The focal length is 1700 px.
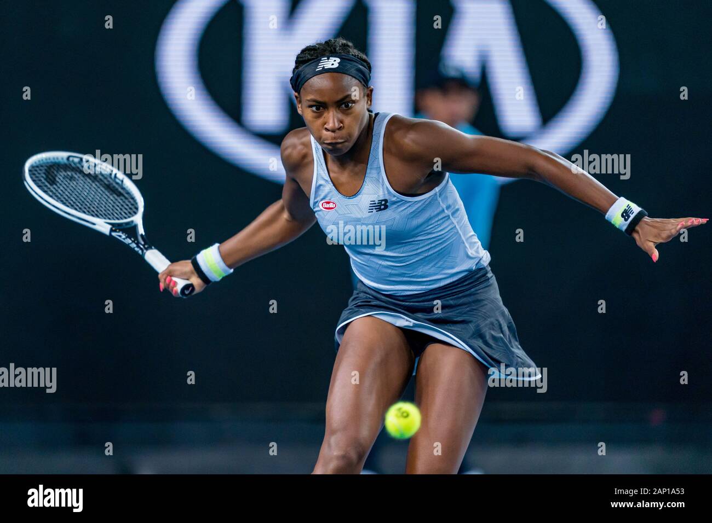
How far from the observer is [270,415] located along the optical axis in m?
9.49

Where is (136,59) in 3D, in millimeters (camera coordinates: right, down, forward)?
(-1167, -1077, 9070)

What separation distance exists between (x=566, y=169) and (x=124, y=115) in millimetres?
4535

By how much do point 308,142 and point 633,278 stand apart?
4.23 m

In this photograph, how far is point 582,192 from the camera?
16.5 ft

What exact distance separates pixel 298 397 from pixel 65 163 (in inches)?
109

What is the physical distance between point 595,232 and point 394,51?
59.3 inches

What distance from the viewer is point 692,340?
9375mm

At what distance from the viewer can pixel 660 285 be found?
9344 mm

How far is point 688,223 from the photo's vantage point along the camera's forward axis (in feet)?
15.7

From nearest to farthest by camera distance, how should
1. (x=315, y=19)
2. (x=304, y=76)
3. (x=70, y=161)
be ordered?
(x=304, y=76) → (x=70, y=161) → (x=315, y=19)

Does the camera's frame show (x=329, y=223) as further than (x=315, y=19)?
No

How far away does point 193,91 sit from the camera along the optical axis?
9.09 meters

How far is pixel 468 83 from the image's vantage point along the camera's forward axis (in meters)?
7.41

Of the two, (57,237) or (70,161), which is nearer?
(70,161)

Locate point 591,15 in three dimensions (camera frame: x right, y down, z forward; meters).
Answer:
(1.24, -1.30, 9.00)

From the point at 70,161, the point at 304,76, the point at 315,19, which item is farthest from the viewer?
the point at 315,19

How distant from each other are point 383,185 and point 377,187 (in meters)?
0.02

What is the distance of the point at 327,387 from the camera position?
9.40m

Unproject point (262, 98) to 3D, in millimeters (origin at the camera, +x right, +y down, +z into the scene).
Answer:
(-493, -859, 8992)

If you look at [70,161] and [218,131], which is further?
[218,131]

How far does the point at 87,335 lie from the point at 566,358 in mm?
2628

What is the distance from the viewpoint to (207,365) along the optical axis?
937 cm
